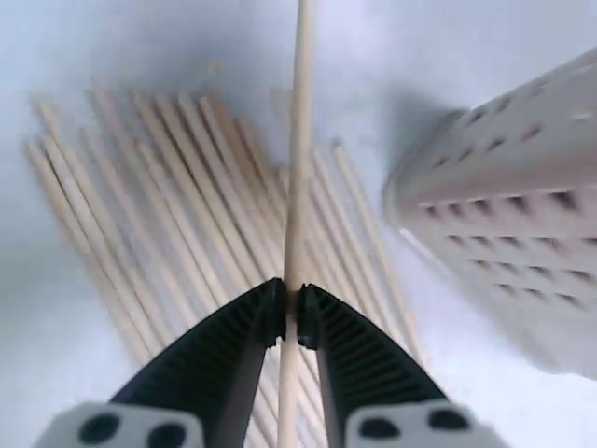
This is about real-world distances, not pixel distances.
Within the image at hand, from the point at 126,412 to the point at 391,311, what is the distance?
13.8cm

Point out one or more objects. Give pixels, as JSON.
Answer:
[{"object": "single chopstick", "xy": [300, 141]}]

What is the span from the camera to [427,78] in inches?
7.65

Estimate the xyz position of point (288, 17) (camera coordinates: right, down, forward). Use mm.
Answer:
(-8, -87, 177)

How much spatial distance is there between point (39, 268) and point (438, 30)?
19.6 centimetres

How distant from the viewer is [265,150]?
6.97 inches

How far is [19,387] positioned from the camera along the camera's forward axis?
15.7 centimetres

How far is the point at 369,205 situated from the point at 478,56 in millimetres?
89

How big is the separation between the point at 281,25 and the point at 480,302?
15.7cm

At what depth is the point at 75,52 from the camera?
15.8cm

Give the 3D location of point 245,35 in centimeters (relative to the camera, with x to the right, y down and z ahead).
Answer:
(-2.5, -7.7, 17.3)

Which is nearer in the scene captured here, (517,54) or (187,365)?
(187,365)

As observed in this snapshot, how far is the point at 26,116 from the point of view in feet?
0.510

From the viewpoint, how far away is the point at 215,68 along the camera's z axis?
170mm

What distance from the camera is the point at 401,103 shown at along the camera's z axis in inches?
7.54

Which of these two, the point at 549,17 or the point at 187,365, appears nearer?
the point at 187,365

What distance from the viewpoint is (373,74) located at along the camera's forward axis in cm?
18.8
